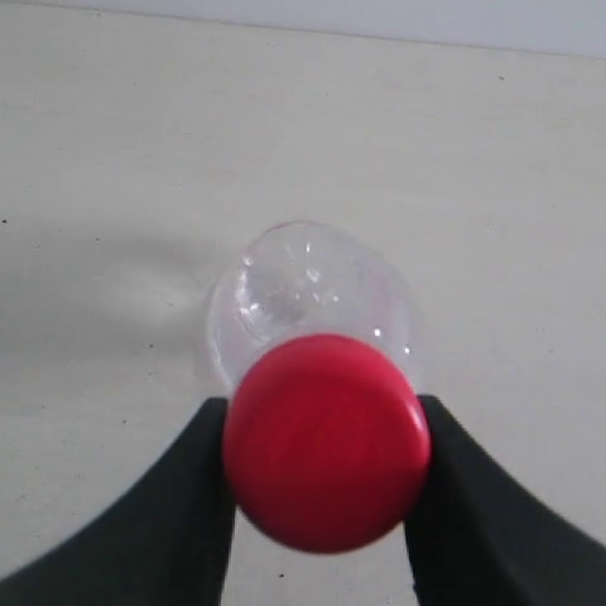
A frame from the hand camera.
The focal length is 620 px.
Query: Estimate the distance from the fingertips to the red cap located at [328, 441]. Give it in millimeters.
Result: 32 millimeters
